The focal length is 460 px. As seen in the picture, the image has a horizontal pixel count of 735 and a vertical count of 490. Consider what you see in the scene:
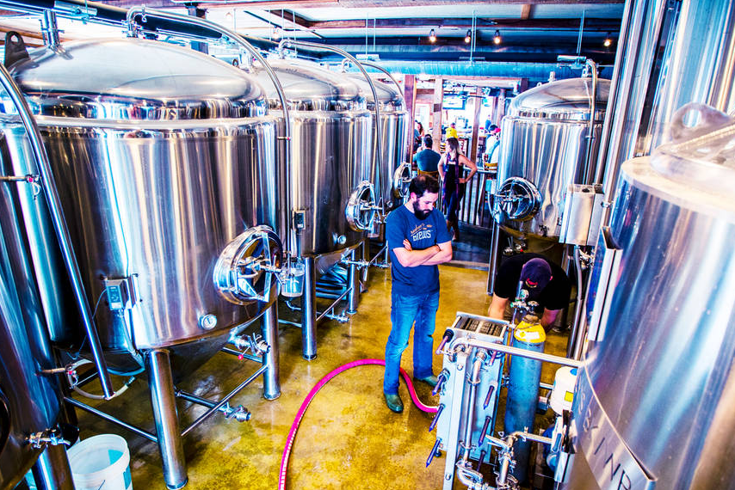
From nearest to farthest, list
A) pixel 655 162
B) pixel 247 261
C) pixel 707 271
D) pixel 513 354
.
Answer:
pixel 707 271
pixel 655 162
pixel 513 354
pixel 247 261

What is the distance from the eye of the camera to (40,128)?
6.86 ft

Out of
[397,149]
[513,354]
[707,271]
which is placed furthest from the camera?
[397,149]

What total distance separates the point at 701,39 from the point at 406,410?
306 cm

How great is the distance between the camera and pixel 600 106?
416 cm

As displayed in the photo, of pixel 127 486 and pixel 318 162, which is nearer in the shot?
pixel 127 486

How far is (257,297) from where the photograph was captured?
272 centimetres

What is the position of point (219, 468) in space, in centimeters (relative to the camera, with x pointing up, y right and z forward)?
(-157, -103, 317)

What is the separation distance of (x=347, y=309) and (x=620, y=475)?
15.1 ft

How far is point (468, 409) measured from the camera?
2.34 metres

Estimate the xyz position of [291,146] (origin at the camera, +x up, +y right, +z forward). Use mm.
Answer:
(758, -591, 3669)

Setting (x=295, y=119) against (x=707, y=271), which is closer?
(x=707, y=271)

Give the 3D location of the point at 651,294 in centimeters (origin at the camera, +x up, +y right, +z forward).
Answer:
(-11, 64, 104)

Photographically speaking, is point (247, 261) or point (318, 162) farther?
point (318, 162)

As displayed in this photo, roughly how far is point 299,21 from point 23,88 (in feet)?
23.0

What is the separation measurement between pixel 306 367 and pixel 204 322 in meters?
2.08

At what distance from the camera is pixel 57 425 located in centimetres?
183

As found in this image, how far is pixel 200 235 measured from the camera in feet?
7.88

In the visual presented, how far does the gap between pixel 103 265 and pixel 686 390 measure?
2340mm

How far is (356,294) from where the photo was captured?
563 cm

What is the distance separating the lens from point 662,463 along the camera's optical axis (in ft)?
3.09

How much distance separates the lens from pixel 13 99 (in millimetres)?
1523

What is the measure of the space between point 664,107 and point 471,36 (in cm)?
674
